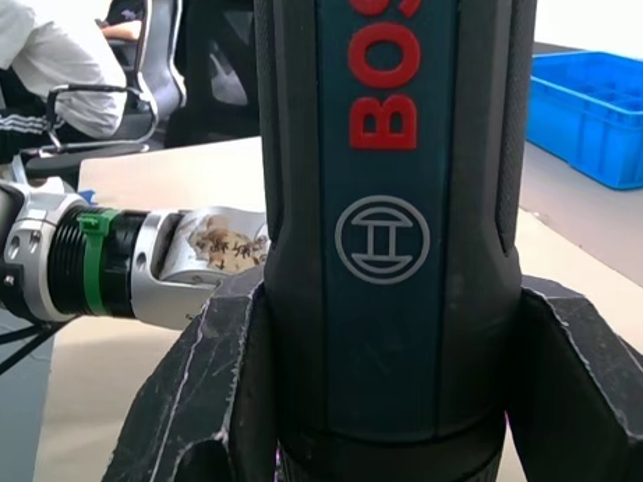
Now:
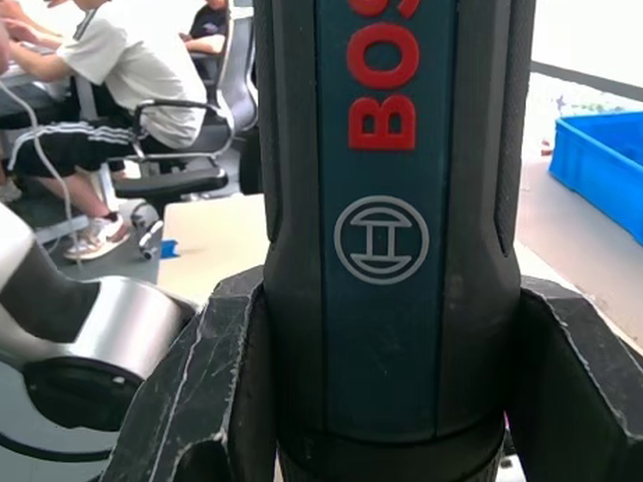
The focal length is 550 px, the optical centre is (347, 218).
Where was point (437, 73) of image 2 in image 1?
on the gripper
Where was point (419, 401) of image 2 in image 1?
on the gripper
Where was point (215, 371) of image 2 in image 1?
on the gripper
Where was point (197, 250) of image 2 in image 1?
[117, 196]
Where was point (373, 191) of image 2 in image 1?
moved
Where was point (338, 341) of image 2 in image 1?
on the gripper
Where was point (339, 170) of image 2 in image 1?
moved
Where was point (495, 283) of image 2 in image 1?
on the gripper
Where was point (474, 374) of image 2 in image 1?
on the gripper
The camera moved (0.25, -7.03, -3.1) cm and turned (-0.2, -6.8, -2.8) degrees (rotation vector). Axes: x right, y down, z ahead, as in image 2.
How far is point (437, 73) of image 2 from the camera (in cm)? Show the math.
In image 1: it moves with the camera, so can't triangulate
Depth ≈ 6.1 cm
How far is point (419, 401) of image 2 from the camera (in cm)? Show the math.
In image 1: it moves with the camera, so can't triangulate
Depth ≈ 7.4 cm
